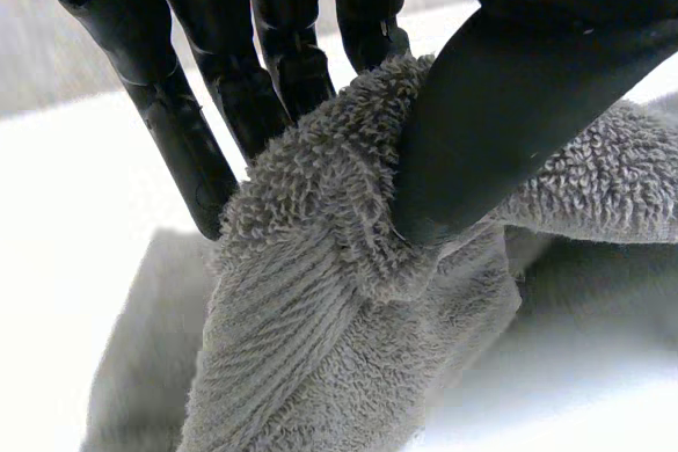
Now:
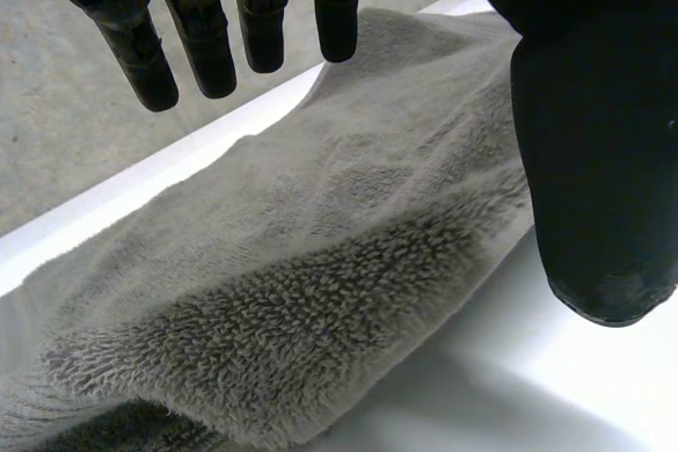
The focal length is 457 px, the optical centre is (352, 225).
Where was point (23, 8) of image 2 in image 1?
out of view
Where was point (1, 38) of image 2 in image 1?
out of view
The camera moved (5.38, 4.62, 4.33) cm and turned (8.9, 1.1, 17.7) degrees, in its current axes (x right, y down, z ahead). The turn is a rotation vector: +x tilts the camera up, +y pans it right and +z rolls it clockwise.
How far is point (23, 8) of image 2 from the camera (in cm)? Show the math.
Match in image 1: out of view, so can't triangulate
Depth by eye ≈ 57.0 cm
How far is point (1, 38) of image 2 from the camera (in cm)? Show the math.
Match in image 1: out of view, so can't triangulate
Depth by eye ≈ 56.3 cm
